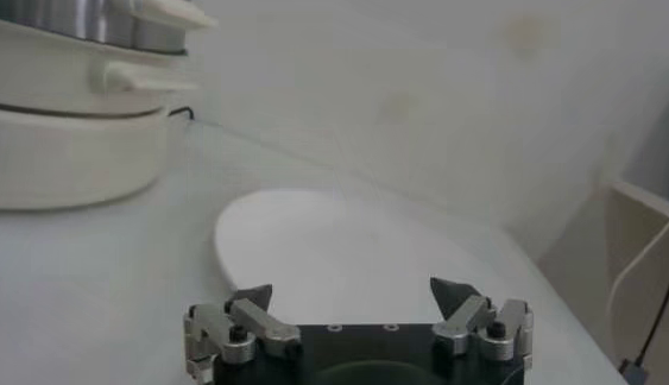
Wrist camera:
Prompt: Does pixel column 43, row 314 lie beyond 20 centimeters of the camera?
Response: yep

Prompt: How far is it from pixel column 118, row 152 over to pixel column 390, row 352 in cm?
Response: 32.3 centimeters

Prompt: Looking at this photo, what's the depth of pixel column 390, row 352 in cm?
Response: 14.7 centimeters

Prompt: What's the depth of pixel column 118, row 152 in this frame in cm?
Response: 36.1 centimeters

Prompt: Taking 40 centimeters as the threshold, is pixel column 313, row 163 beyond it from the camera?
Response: yep

